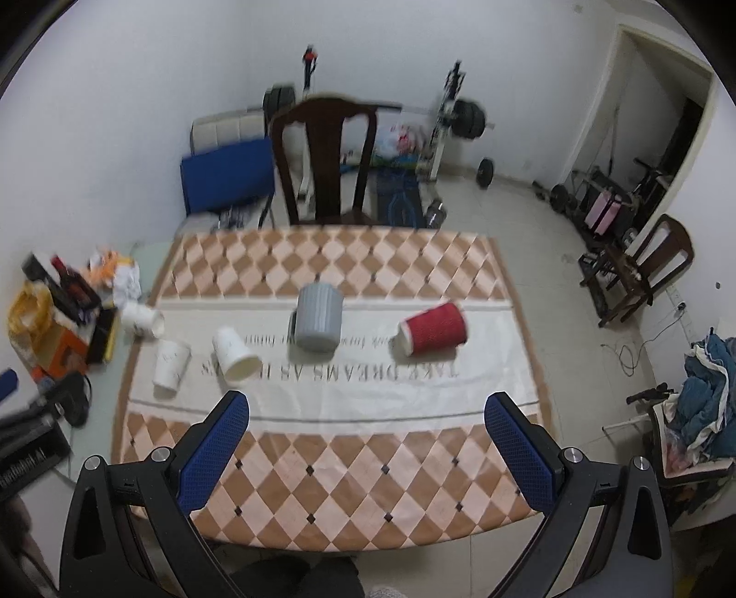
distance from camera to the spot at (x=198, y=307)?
around 0.52 metres

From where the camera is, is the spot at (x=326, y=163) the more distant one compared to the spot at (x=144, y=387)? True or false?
true

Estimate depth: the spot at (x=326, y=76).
around 1.48 metres

